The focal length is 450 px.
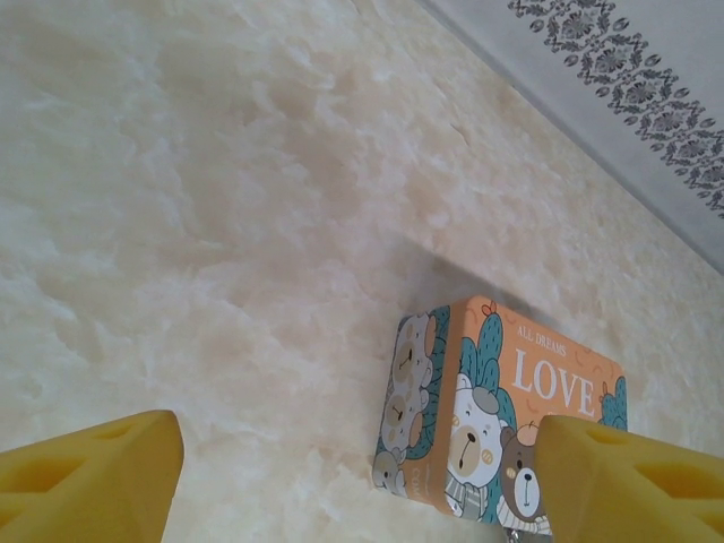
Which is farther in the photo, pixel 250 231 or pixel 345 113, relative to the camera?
pixel 345 113

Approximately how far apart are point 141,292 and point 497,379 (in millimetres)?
215

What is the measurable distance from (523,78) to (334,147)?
314mm

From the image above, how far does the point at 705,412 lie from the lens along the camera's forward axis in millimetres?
550

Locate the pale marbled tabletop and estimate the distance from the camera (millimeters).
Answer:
(204, 203), 279 millimeters

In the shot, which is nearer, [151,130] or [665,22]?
[151,130]

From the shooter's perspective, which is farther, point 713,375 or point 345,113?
point 713,375

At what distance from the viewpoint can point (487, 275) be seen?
15.73 inches

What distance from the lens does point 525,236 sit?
1.455 ft

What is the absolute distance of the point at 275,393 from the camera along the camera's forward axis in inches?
10.73

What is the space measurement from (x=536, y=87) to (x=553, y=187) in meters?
0.135

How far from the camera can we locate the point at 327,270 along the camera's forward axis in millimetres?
314

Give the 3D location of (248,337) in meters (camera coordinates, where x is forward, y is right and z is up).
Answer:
(0.273, -0.065, -0.038)

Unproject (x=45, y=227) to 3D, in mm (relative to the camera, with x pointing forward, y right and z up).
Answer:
(230, -161, 25)

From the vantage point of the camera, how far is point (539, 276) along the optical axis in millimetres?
439

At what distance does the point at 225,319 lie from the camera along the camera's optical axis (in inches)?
10.55

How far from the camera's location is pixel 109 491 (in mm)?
69

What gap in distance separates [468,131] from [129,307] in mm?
345
